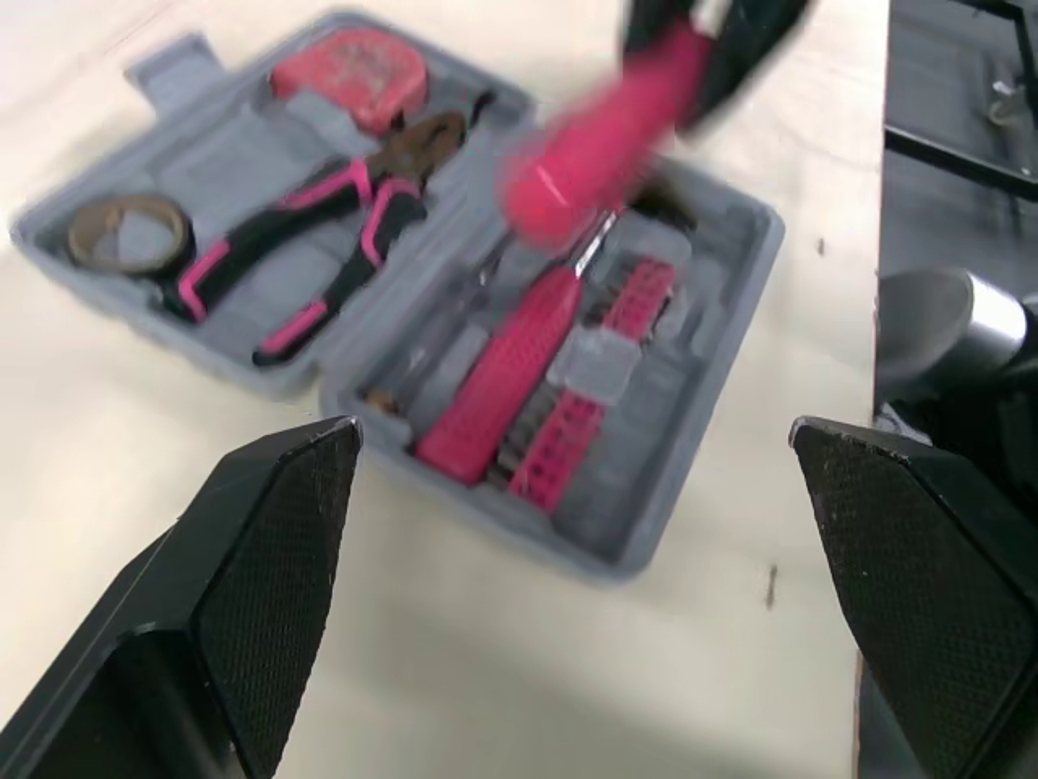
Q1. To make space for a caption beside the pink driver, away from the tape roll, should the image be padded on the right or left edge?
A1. Right.

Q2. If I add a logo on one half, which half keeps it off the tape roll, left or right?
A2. Right.

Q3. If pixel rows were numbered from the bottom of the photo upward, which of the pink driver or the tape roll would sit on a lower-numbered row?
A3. The pink driver.

